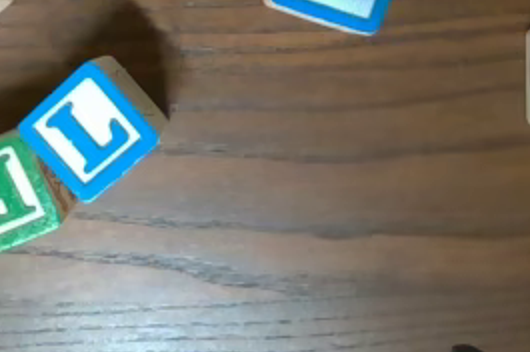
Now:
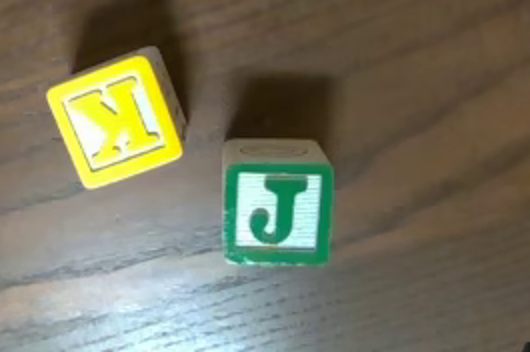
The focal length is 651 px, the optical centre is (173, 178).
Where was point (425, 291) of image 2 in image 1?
out of view
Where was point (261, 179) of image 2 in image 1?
out of view
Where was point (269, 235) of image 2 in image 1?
out of view
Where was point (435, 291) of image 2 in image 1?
out of view
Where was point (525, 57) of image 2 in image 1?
out of view
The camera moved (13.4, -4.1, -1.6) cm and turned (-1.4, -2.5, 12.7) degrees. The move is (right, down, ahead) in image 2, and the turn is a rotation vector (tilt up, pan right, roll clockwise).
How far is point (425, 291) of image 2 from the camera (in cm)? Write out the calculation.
In image 1: out of view, so can't triangulate
Depth ≈ 21.7 cm
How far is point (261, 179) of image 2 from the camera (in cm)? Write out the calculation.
In image 1: out of view, so can't triangulate
Depth ≈ 17.9 cm
